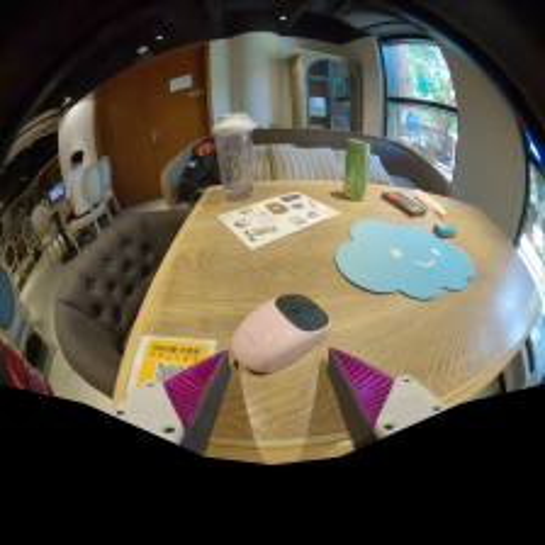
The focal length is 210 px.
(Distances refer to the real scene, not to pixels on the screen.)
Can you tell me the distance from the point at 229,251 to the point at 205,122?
2.919 m

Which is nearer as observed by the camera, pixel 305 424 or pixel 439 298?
pixel 305 424

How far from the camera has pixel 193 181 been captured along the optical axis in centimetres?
109.1

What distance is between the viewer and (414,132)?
1434mm

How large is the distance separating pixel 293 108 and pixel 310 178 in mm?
1903

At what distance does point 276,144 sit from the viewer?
131.6 centimetres

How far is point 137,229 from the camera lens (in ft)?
1.985

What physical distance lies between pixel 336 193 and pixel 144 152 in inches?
124.40

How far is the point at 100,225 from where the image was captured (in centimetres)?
213.0

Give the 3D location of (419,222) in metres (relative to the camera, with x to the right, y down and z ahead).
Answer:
(0.348, -0.117, 0.406)

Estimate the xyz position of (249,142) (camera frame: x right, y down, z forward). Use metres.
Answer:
(-0.053, -0.293, 0.415)

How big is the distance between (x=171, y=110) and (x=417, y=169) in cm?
301.1

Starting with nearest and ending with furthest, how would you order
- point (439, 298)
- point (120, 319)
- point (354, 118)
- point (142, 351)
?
point (142, 351), point (439, 298), point (120, 319), point (354, 118)

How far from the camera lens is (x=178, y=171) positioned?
1124 millimetres

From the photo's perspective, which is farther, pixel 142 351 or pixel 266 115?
pixel 266 115

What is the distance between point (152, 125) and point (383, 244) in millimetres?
3308

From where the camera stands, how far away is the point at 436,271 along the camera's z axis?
0.919 feet

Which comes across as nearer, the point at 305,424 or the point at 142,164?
the point at 305,424

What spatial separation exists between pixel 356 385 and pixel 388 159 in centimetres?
174.4

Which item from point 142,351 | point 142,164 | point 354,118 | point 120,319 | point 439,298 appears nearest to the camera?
point 142,351

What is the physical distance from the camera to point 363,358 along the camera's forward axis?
0.630 feet

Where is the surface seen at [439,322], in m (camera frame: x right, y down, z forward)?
(0.221, 0.067, 0.210)

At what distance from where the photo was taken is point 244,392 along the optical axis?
0.573 feet
